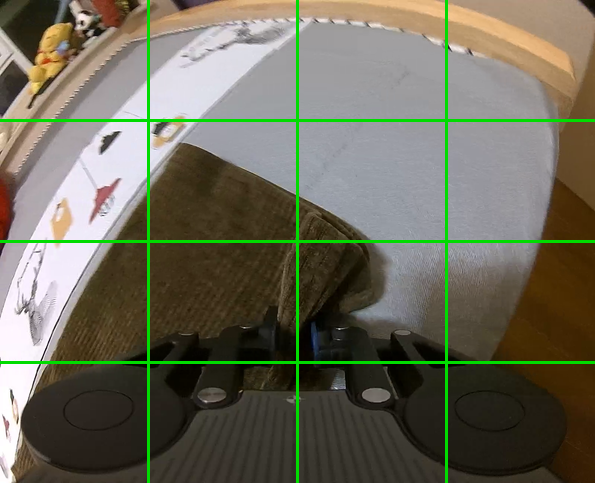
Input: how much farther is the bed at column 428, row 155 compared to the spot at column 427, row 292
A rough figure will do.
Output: 4 cm
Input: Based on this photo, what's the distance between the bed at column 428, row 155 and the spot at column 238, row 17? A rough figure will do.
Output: 54 cm
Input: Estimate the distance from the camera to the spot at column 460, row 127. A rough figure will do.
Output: 19 cm
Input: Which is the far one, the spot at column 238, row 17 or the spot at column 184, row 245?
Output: The spot at column 238, row 17
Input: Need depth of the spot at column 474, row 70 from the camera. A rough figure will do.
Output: 21 cm
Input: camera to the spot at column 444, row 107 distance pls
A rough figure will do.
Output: 21 cm
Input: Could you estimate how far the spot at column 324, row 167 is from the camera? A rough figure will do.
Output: 22 cm
